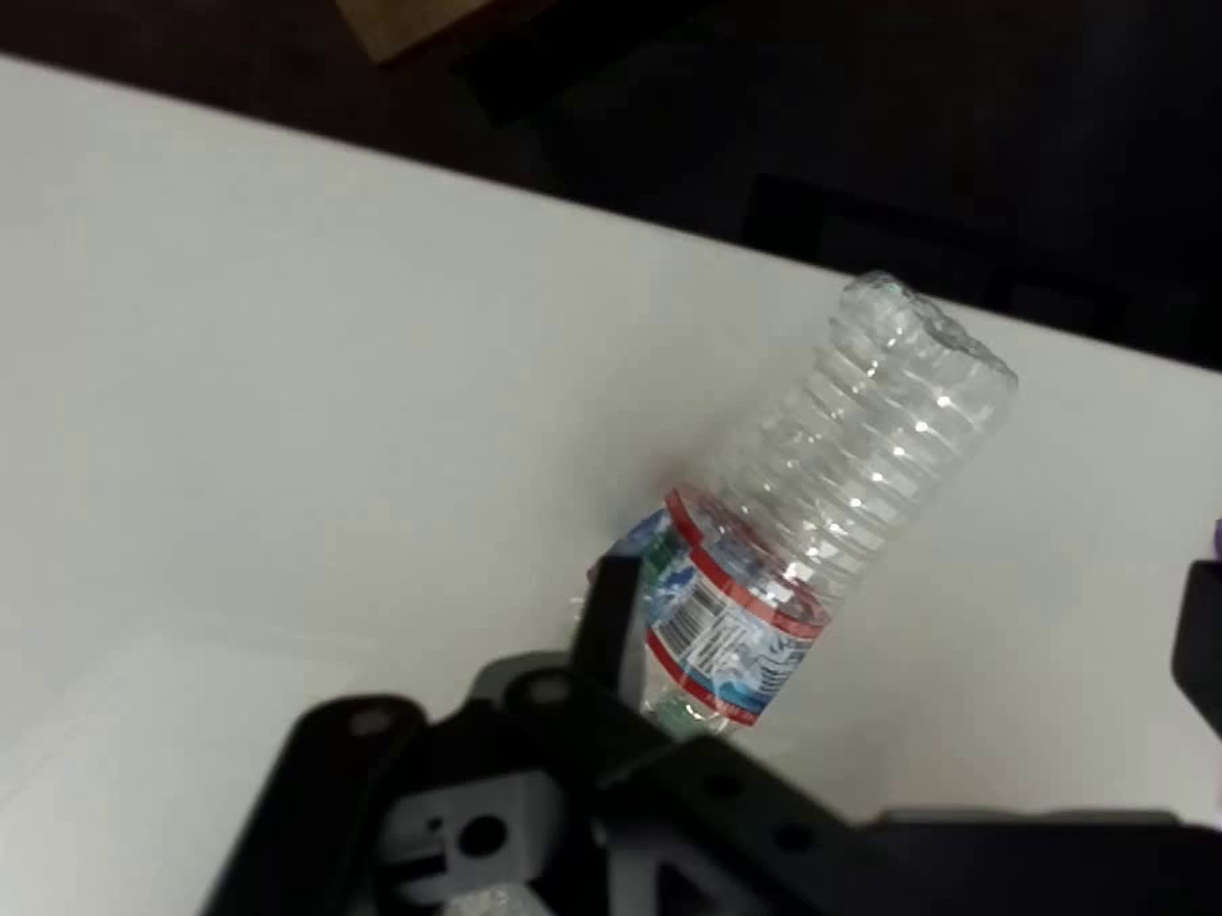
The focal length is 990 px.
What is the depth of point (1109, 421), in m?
0.356
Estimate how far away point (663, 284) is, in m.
0.325
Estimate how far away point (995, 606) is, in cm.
37.2
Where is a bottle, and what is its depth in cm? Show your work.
Position in the image: (765, 532)
Opposite edges: (719, 450), (863, 568)
Apparent size = √((863 - 719)² + (568 - 450)²) = 186 px
Physical size ≈ 6.7 cm
Depth = focal length × physical size / apparent size = 990 × 6.7 / 186 = 35.7 cm
